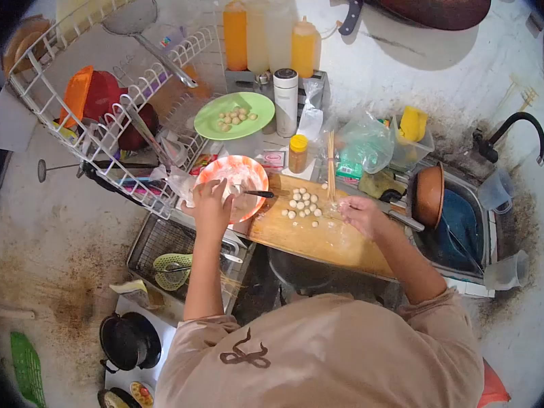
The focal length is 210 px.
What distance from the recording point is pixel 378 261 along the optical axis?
0.453 m

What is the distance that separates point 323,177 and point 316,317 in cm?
42.1

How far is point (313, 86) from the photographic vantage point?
0.483 metres

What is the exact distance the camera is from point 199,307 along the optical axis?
0.347 m

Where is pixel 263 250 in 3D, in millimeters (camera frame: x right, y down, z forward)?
(-49, 274, 1206)

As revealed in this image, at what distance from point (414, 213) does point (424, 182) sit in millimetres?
101

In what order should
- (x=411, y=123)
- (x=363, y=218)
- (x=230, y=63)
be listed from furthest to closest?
(x=230, y=63) > (x=411, y=123) > (x=363, y=218)

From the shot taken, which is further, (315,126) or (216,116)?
(315,126)

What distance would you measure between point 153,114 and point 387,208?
75.2 centimetres

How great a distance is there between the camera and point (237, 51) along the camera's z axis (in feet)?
1.557

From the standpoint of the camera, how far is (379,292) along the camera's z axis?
4.716 feet

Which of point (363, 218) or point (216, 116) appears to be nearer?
point (363, 218)

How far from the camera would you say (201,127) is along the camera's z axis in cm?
46.0

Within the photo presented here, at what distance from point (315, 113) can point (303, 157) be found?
0.126 metres

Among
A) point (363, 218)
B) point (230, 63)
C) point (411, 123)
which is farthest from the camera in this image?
point (230, 63)

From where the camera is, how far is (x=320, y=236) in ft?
1.602

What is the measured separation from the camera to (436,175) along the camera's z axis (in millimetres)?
472

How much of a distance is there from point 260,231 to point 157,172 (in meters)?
0.286

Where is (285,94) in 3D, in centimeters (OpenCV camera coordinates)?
(3.3, -29.1, 49.9)

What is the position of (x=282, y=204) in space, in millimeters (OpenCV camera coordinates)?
(26, 0, 526)

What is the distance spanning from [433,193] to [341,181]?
29.1cm

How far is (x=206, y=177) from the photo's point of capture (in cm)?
52.4

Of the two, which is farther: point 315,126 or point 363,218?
point 315,126
